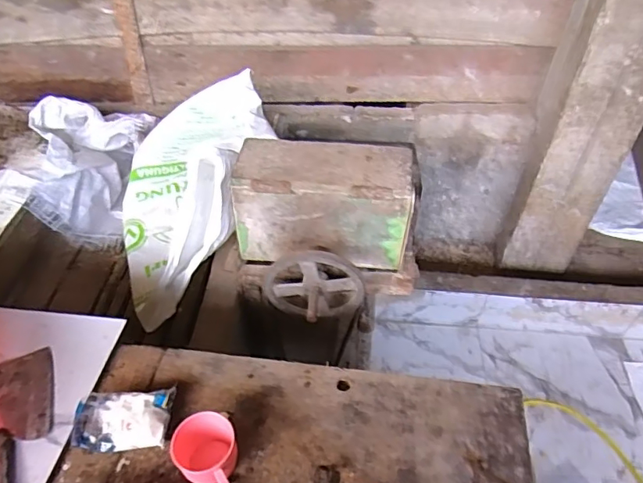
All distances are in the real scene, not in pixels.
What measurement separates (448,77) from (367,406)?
1.295 metres

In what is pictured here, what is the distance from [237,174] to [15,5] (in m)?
1.112

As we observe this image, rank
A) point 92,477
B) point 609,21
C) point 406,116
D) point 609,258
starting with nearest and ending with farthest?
point 92,477
point 609,21
point 406,116
point 609,258

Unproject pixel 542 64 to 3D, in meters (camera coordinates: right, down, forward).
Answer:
(0.727, -0.582, 1.677)

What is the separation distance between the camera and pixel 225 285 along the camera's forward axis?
1137 mm

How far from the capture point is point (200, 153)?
3.790ft

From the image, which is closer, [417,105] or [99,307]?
[99,307]

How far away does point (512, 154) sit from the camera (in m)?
1.830

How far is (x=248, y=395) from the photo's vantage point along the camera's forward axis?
0.727m

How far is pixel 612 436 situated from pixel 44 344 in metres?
1.574

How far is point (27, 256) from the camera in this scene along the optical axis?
142.4 centimetres

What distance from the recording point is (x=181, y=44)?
164.8cm

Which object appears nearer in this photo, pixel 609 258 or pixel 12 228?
pixel 12 228

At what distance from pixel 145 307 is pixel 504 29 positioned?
1350 mm

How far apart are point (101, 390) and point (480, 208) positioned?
1607mm

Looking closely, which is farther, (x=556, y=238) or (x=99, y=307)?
(x=556, y=238)

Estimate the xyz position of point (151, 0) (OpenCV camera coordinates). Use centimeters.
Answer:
(-50.7, -72.1, 153.0)

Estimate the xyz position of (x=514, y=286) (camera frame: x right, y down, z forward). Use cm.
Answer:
(64.5, 15.0, 170.1)

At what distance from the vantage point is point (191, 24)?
1.601 meters

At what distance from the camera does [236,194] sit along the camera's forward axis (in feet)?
3.280

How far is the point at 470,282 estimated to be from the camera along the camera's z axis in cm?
170.2

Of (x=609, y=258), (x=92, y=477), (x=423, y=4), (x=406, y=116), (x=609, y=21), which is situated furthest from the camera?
(x=609, y=258)

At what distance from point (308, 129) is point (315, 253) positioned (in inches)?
34.73
